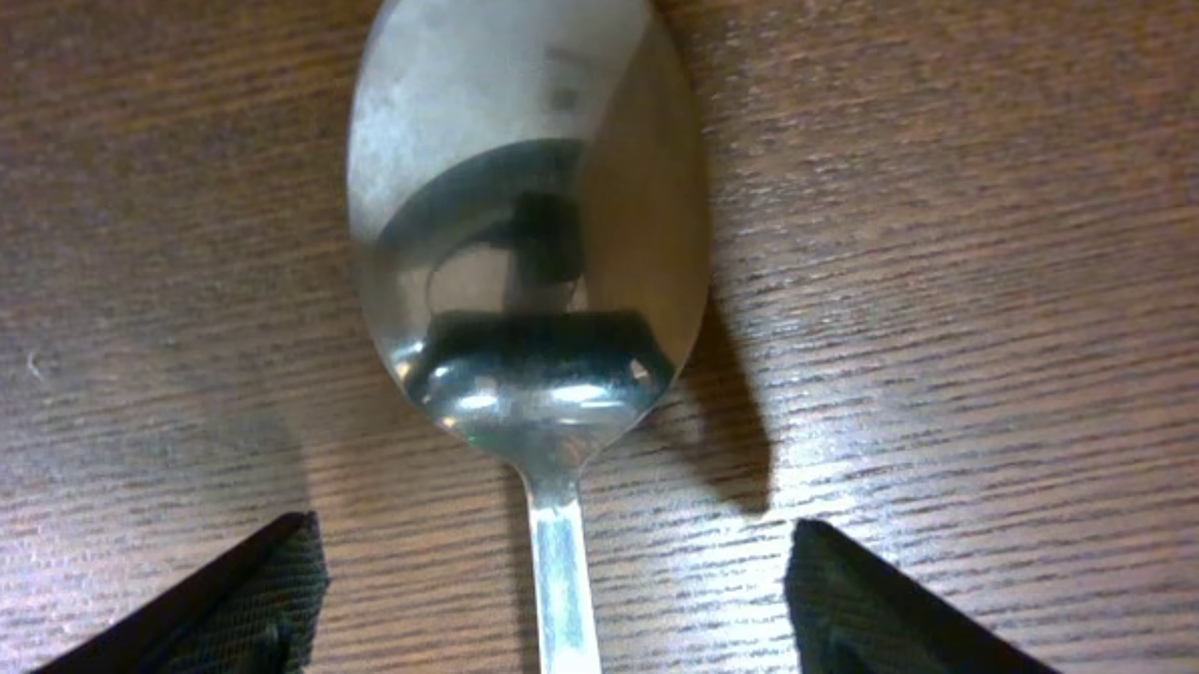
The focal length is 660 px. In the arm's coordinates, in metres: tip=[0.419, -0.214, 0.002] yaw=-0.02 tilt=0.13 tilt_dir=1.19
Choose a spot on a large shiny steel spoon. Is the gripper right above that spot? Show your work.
Large shiny steel spoon: at (530, 200)
Spot straight below the gripper: (548, 549)
Error right in the picture ≈ -0.002 m
Error up in the picture ≈ 0.052 m
Picture right, in the arm's axes = (cos(yaw), sin(yaw)) = (cos(-0.02), sin(-0.02)) = (1.000, -0.020)
Picture up, in the arm's axes = (-sin(yaw), cos(yaw)) = (0.020, 1.000)
Move = error right × picture right + error up × picture up = -0.002 × (1.000, -0.020) + 0.052 × (0.020, 1.000) = (-0.001, 0.052) m
New position = tip + move = (0.419, -0.214) + (-0.001, 0.052) = (0.418, -0.162) m
Distance to move = √((-0.001)² + 0.052²) = 0.052 m
Lined up (within 0.02 m)? 0.052 ≥ 0.02, so no
